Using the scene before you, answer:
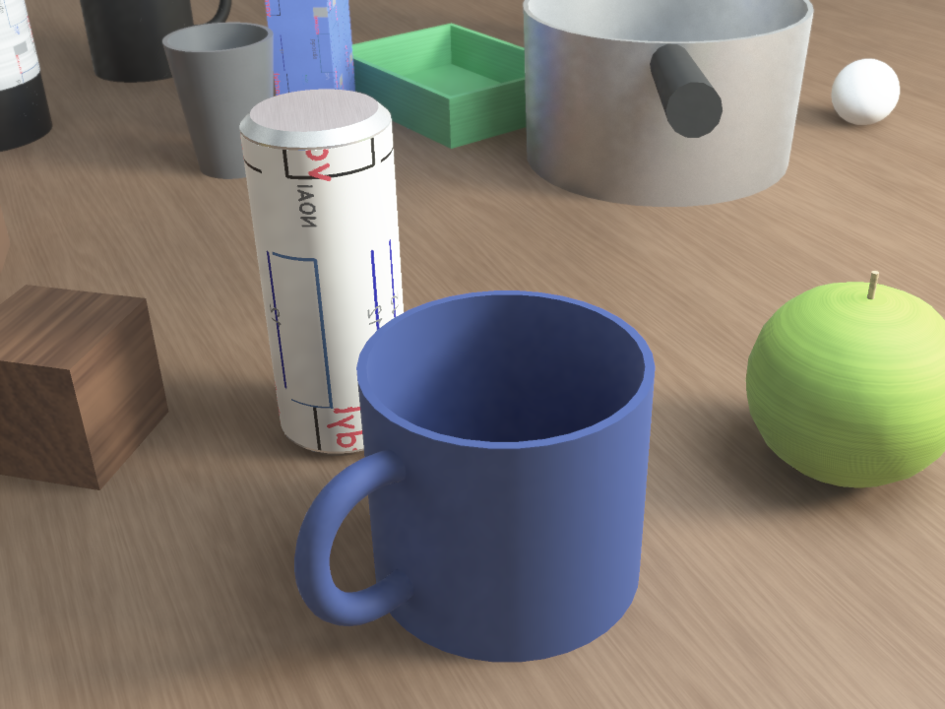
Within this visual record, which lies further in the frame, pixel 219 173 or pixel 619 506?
pixel 219 173

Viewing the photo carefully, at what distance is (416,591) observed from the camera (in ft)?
1.11

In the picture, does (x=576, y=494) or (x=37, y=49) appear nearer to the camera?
(x=576, y=494)

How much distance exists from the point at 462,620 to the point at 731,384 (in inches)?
7.55

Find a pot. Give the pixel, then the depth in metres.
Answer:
(620, 111), 0.609 metres

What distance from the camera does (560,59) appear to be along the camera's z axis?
2.028ft

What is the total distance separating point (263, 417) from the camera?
0.46m

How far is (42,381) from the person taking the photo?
39.8cm

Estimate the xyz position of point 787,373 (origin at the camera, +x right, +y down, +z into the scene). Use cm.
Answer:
(11.0, 0.7, 38.4)

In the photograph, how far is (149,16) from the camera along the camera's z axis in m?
0.84

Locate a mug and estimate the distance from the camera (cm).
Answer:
(494,509), 31.0 cm

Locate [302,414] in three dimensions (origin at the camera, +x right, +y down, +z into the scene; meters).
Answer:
(-0.066, 0.023, 0.424)

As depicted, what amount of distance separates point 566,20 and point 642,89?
5.70 inches

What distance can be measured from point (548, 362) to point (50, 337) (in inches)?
7.37

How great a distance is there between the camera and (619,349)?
35.8 centimetres

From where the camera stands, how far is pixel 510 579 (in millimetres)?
323

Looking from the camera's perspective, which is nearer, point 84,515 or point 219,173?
point 84,515

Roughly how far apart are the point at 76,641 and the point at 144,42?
1.986ft

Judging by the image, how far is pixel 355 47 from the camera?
2.666 ft
